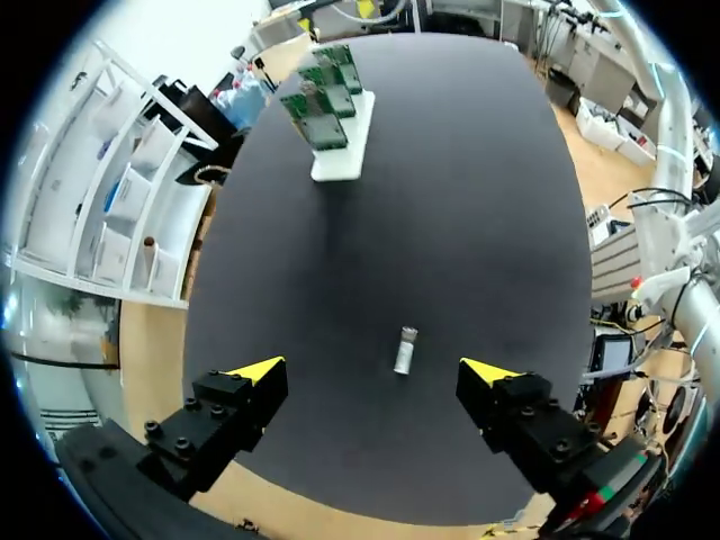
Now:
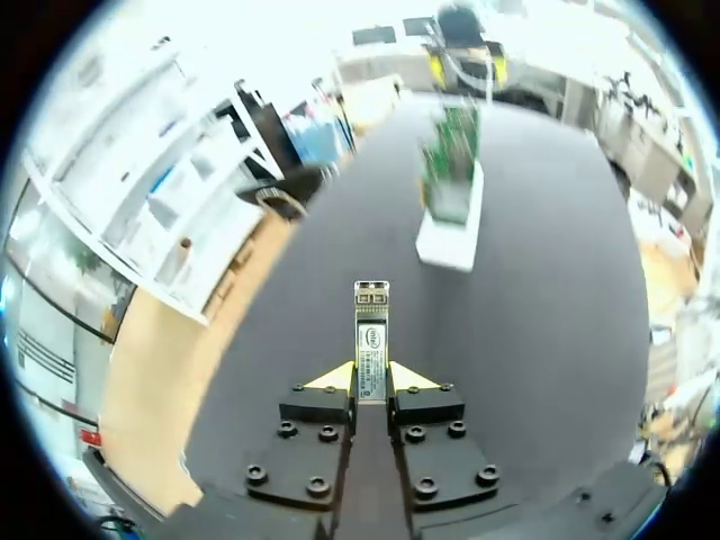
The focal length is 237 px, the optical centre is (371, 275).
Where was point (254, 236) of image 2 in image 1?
[207, 211]
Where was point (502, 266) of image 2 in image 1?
[389, 172]
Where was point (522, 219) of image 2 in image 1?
[411, 129]
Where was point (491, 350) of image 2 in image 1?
[384, 246]
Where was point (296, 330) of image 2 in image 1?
[233, 270]
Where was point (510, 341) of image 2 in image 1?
[402, 235]
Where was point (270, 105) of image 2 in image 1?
[194, 87]
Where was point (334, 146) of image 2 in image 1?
[264, 106]
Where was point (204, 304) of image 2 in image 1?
[180, 289]
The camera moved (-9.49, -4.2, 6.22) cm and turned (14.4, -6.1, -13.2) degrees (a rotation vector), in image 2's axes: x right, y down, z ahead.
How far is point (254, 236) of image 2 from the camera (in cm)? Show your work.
Same point in image 1: (207, 211)
Lens distortion: too large to triangulate
Depth by eye ≈ 162.4 cm
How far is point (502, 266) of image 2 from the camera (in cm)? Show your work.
Same point in image 1: (389, 172)
Lens distortion: too large to triangulate
Depth by eye ≈ 30.0 cm
